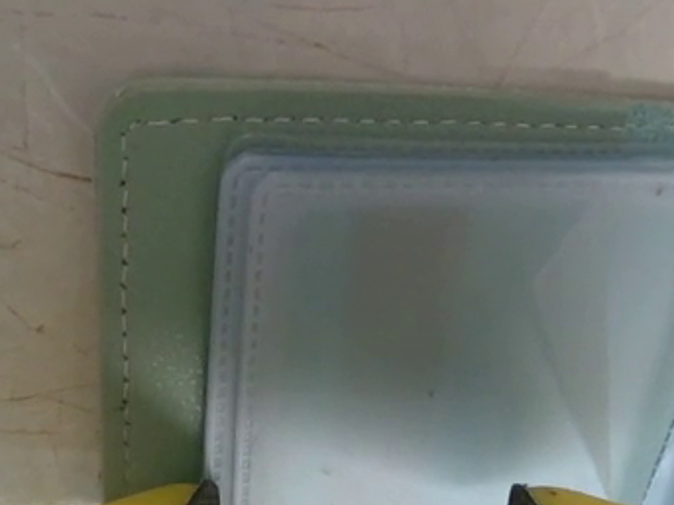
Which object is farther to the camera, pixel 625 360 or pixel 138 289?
pixel 625 360

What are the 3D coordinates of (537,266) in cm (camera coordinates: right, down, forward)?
(2.5, 0.2, 9.4)

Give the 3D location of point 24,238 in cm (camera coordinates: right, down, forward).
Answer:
(-3.2, -0.1, 8.0)

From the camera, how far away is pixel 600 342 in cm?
10.3

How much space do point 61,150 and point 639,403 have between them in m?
0.086

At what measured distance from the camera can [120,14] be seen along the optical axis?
0.072m

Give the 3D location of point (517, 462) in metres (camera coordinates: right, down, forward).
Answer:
(0.026, 0.030, 0.110)

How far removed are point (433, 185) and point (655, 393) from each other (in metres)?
0.052

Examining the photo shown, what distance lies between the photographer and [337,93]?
8.0 cm

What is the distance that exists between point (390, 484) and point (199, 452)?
27 millimetres

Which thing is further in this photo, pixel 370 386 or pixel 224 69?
pixel 370 386

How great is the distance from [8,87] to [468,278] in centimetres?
5.4

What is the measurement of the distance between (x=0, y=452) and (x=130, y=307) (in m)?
0.025

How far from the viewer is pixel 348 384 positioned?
0.096 metres

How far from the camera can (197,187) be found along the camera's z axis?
81 mm

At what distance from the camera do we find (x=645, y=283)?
10.0 cm

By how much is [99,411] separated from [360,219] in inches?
1.53

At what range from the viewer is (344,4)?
0.250 ft

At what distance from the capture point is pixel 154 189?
81 millimetres

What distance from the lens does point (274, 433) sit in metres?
0.097
